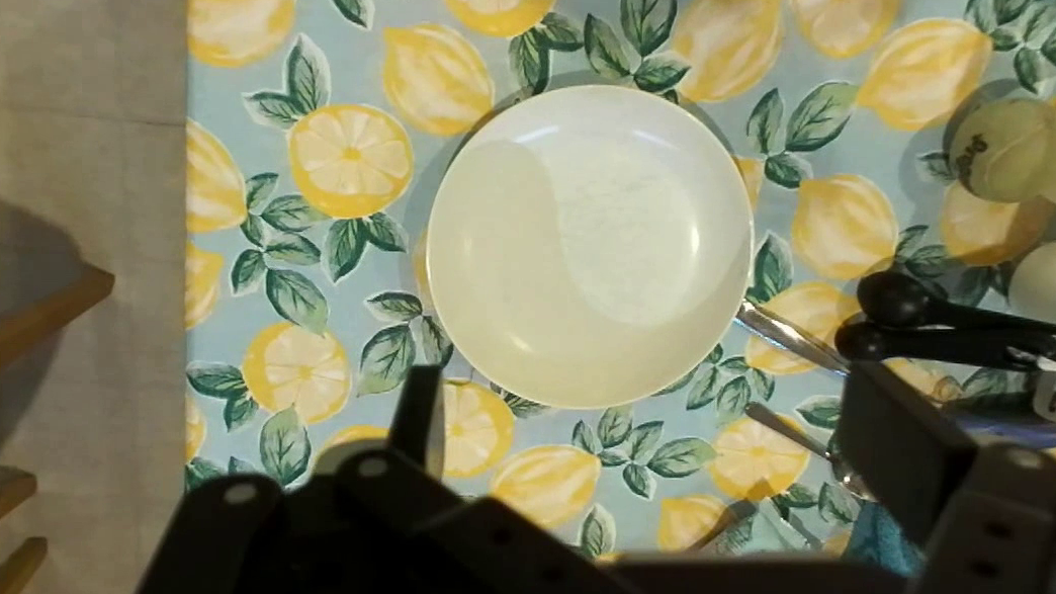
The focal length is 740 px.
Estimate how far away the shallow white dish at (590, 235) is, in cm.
49.0
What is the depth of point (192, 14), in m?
0.456
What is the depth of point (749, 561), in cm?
9.7
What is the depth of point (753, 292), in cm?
53.2
